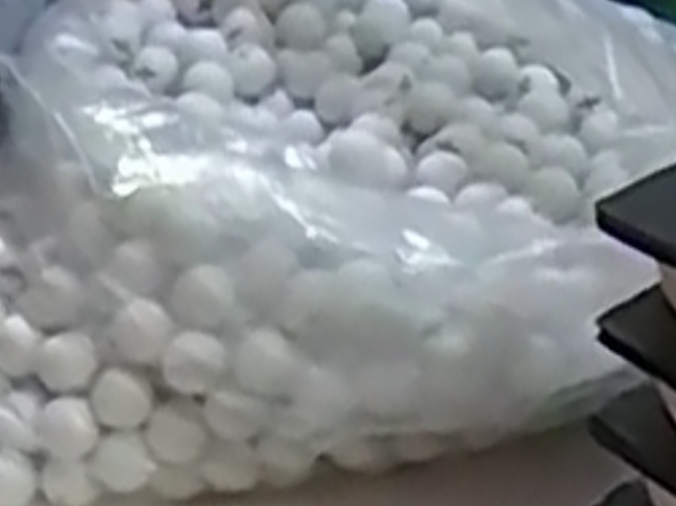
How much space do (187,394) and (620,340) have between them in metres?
0.137

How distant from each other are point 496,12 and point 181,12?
4.28 inches

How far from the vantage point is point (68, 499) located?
45.2 cm

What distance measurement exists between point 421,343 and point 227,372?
0.162 feet

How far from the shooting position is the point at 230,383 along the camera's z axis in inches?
17.31

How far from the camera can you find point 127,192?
433mm

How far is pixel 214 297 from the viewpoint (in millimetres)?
435

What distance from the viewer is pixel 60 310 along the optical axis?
450mm

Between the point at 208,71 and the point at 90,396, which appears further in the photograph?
the point at 208,71

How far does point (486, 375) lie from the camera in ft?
1.382

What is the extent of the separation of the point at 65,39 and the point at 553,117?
5.90 inches

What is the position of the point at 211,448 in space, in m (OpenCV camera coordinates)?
(-0.033, 0.051, 0.450)

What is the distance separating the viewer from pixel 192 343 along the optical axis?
1.427 feet

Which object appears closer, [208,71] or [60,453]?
[60,453]

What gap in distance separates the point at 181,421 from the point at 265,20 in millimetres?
179

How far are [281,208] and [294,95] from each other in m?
0.132

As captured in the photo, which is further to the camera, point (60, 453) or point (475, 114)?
point (475, 114)

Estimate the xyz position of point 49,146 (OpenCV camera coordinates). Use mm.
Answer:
(-78, -29, 464)

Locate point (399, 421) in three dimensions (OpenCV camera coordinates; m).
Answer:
(0.015, 0.042, 0.434)

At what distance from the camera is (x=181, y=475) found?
0.451 m

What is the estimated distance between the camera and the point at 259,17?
0.577m
